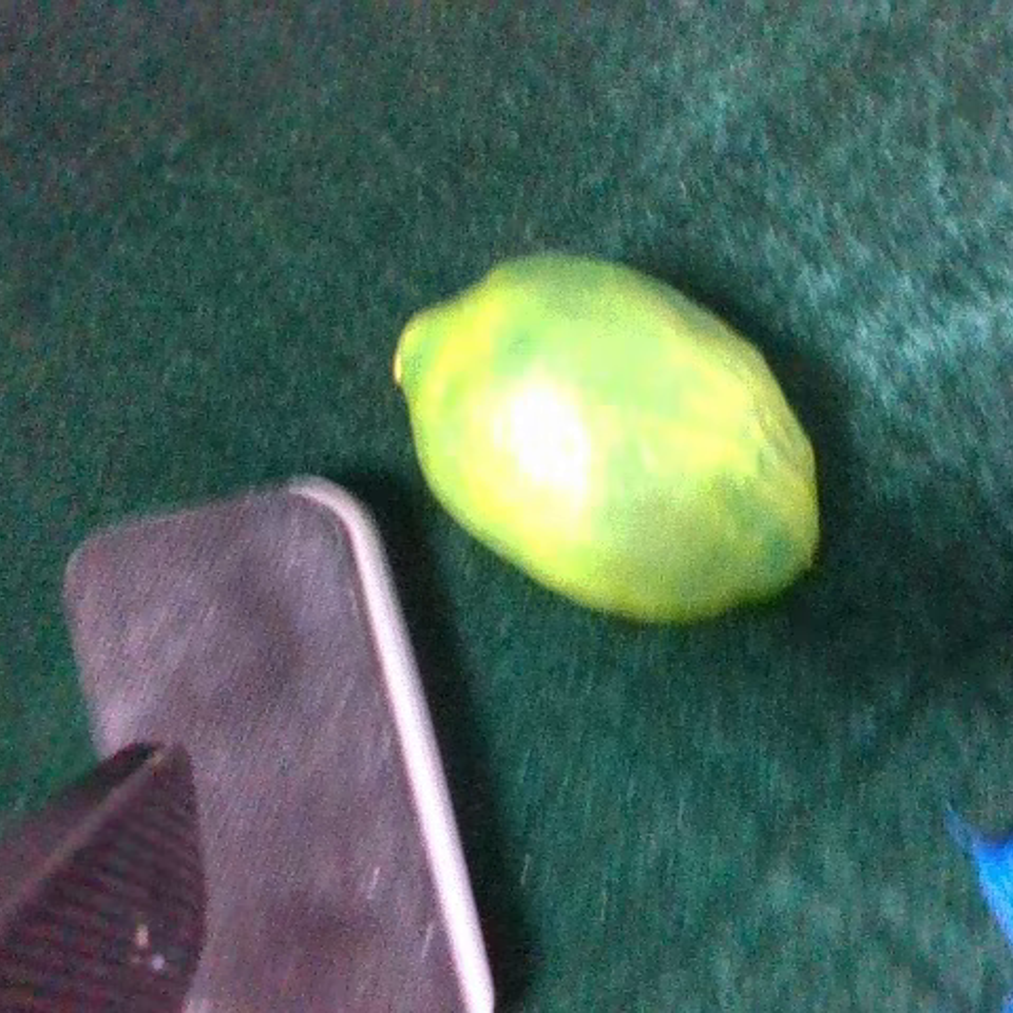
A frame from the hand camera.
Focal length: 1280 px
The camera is 0.280 m above the work surface.
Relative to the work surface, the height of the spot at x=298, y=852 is 0.027 m.
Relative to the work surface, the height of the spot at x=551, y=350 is 0.058 m.
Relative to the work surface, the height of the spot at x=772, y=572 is 0.034 m.
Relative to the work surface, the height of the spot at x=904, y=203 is 0.000 m.
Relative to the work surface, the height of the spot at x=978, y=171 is 0.000 m.
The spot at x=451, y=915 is 0.025 m above the work surface.
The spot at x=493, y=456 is 0.052 m above the work surface.
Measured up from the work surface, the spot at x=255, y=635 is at 0.028 m.
